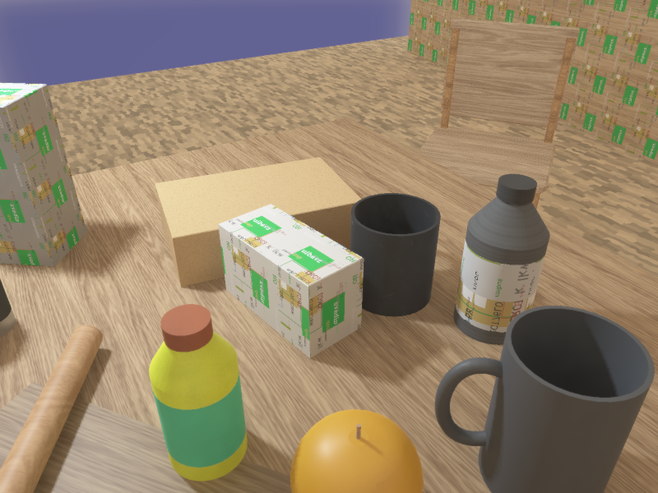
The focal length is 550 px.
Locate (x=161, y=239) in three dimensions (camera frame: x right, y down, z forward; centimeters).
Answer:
(-19.6, -0.8, 64.5)

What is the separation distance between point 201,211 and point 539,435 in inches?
15.46

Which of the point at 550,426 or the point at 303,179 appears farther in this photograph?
the point at 303,179

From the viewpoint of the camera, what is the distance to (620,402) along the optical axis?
0.290 m

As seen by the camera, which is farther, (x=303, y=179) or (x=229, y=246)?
(x=303, y=179)

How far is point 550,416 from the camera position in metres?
0.306

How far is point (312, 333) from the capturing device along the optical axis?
46.4 centimetres

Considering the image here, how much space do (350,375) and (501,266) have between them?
0.504ft

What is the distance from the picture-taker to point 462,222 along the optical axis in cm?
68.0

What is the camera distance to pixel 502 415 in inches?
13.32

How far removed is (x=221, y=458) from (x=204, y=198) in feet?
1.022

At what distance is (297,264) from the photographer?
46.0 centimetres

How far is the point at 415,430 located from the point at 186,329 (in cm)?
19.4

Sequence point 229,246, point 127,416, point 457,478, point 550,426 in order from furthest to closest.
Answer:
1. point 229,246
2. point 127,416
3. point 457,478
4. point 550,426

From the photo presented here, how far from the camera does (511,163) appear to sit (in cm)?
182.4

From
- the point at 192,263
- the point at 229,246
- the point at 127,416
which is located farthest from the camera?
the point at 192,263

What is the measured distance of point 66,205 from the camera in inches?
24.02

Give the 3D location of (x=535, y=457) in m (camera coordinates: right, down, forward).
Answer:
(0.122, 0.125, 0.326)

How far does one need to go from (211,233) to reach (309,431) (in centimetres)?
26.7

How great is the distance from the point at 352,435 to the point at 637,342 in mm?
179

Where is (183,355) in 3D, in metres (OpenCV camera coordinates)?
(-0.088, 0.066, 0.331)

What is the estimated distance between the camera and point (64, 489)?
370 mm

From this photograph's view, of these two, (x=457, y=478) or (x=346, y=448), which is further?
(x=457, y=478)
